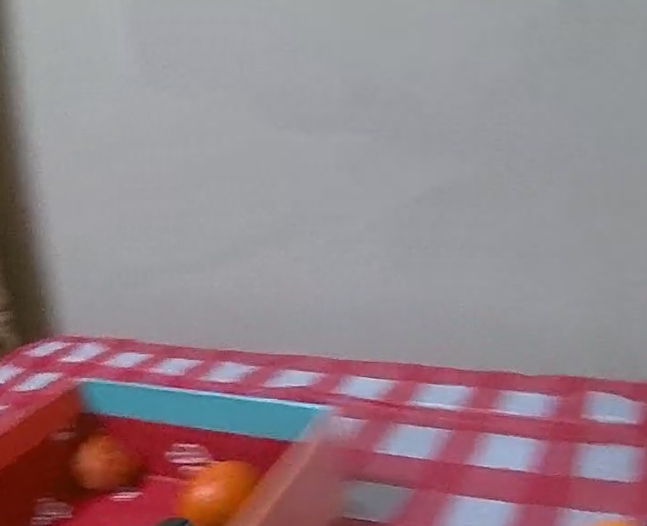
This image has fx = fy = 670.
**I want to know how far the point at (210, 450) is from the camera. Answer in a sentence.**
The camera sees the point at (210, 450) at a depth of 341 millimeters.

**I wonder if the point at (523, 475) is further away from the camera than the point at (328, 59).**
Nope.

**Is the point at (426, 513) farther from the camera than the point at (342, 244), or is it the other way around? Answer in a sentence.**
Measured from the camera, the farther of the point at (426, 513) and the point at (342, 244) is the point at (342, 244).

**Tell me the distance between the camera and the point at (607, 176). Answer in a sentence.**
The point at (607, 176) has a depth from the camera of 432 millimeters.

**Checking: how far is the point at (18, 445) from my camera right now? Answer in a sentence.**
In this image, the depth of the point at (18, 445) is roughly 323 millimeters.

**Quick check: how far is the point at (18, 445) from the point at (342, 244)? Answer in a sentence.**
The 3D distance between the point at (18, 445) and the point at (342, 244) comes to 300 millimeters.

